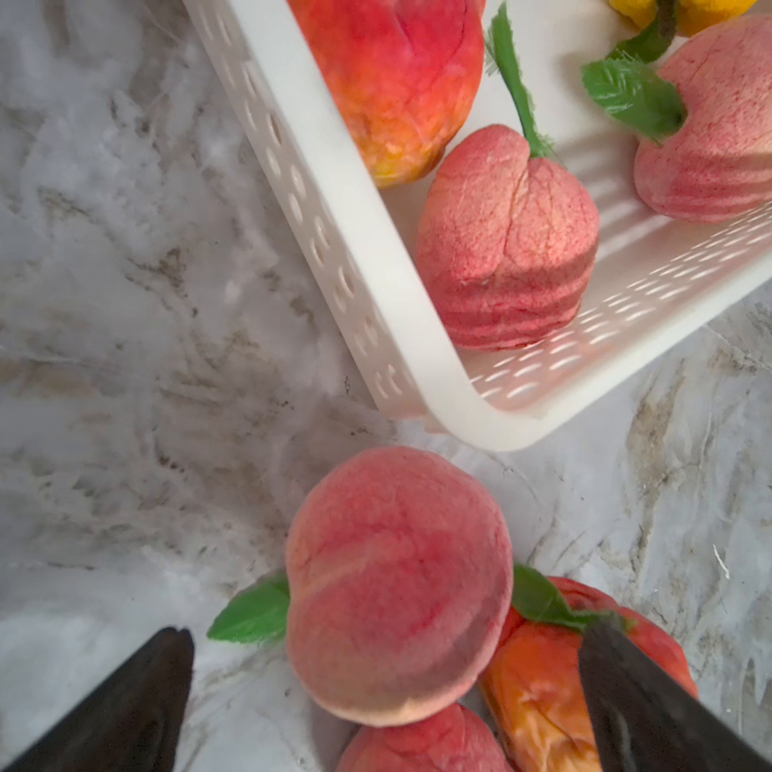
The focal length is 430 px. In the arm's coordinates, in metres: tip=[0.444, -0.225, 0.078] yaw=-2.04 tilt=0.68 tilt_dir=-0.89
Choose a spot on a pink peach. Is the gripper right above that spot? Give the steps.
Pink peach: at (397, 582)
Going straight down, the gripper lands at: (387, 647)
Gap right in the image ≈ 0.001 m
Gap up in the image ≈ 0.013 m
Image right, in the arm's axes = (cos(yaw), sin(yaw)) = (cos(-2.04), sin(-2.04)) = (-0.452, -0.892)
Image up, in the arm's axes = (-sin(yaw), cos(yaw)) = (0.892, -0.452)
Move = gap right * image right + gap up * image up = 0.001 * (-0.452, -0.892) + 0.013 * (0.892, -0.452) = (0.011, -0.007) m
Target = tip + move = (0.444, -0.225) + (0.011, -0.007) = (0.455, -0.232) m
Length of the move = sqrt(0.011^2 + (-0.007)^2) = 0.013 m
Lined up (within 0.02 m)? 0.013 < 0.02, so yes
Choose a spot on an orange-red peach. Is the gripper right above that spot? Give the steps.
Orange-red peach: at (530, 695)
Going straight down, the gripper lands at: (387, 647)
Gap right in the image ≈ 0.049 m
Gap up in the image ≈ -0.024 m
Image right, in the arm's axes = (cos(yaw), sin(yaw)) = (cos(-2.04), sin(-2.04)) = (-0.452, -0.892)
Image up, in the arm's axes = (-sin(yaw), cos(yaw)) = (0.892, -0.452)
Move = gap right * image right + gap up * image up = 0.049 * (-0.452, -0.892) + (-0.024) * (0.892, -0.452) = (-0.044, -0.033) m
Target = tip + move = (0.444, -0.225) + (-0.044, -0.033) = (0.400, -0.258) m
Length of the move = sqrt((-0.044)^2 + (-0.033)^2) = 0.055 m
Lined up (within 0.02 m)? 0.055 >= 0.02, so no
